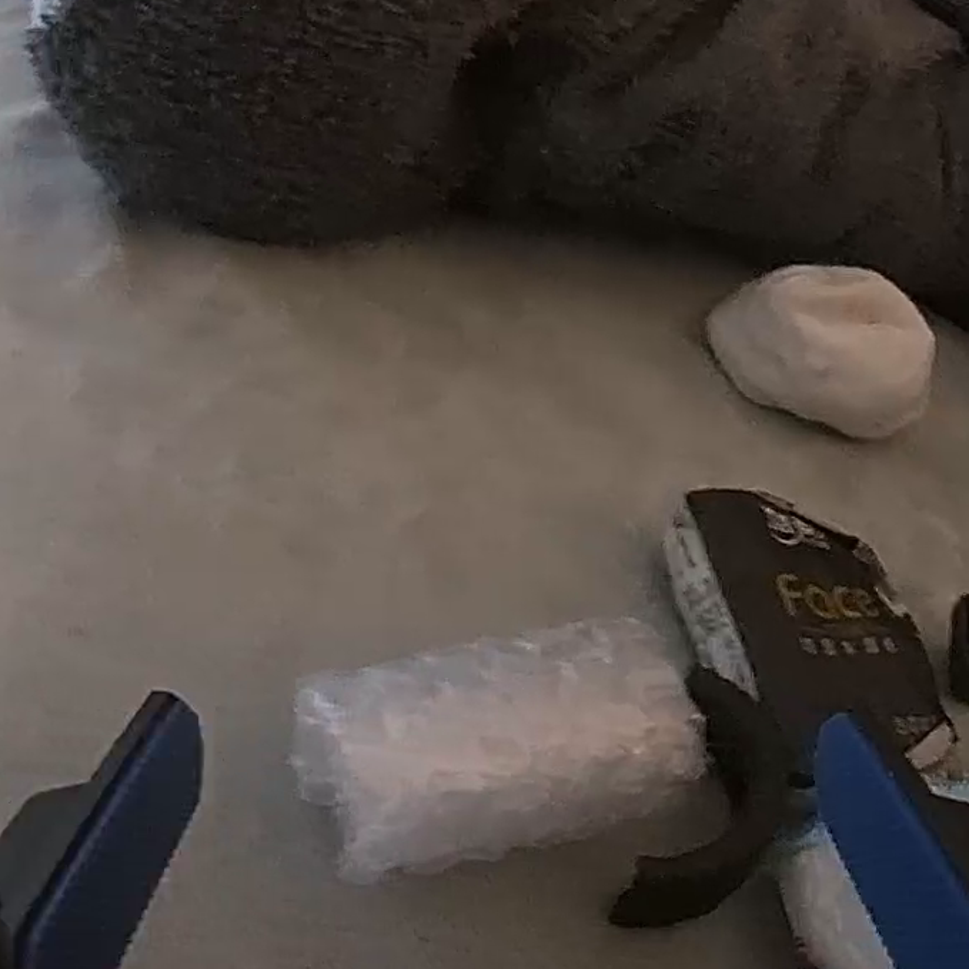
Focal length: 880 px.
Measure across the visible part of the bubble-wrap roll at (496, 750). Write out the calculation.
Physical size ≈ 3.3 cm
Endpoints: (473, 642), (518, 849)
Size in pixels = √((518 − 473)² + (849 − 642)²) = 212 px
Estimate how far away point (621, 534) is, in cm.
20.4
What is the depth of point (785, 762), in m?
0.145
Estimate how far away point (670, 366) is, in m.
0.259
